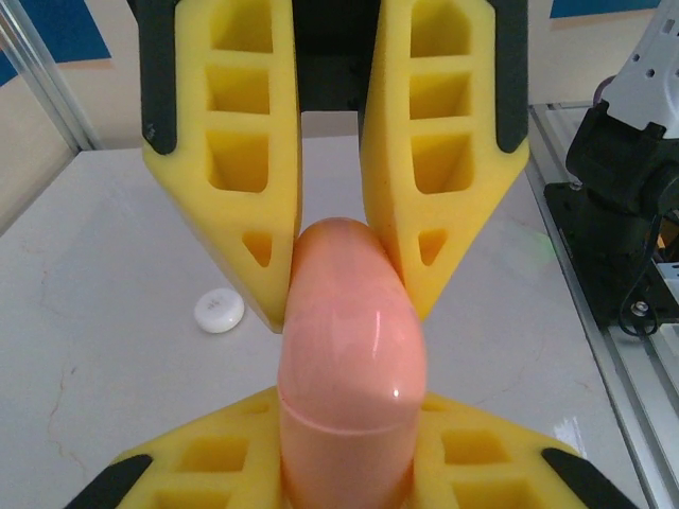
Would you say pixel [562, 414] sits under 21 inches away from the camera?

yes

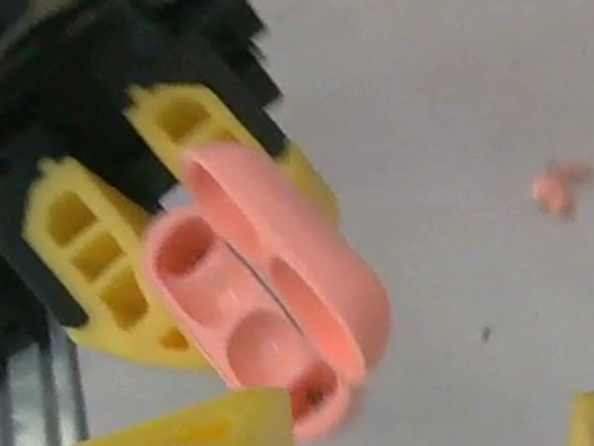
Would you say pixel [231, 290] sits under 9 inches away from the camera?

yes

